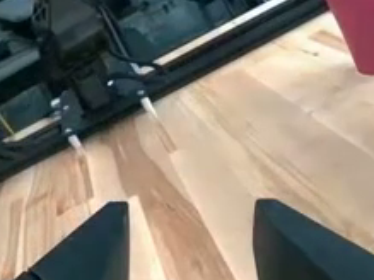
(1) Which of the spot at (21, 252) and the spot at (147, 19) is at the front, depth-wise?
Solution: The spot at (21, 252).
(2) Measure the spot at (355, 82) to the spot at (367, 200), straight line. (in mm)
Solution: Approximately 188 mm.
(3) What's the depth to the spot at (355, 82)? (in mm)
Solution: Approximately 548 mm.
(4) In this picture, how far from the camera is the spot at (156, 105)? (in mm)
Solution: Approximately 740 mm.
(5) Please report the distance between the lens and the spot at (367, 200). (in mm)
Solution: Approximately 391 mm.
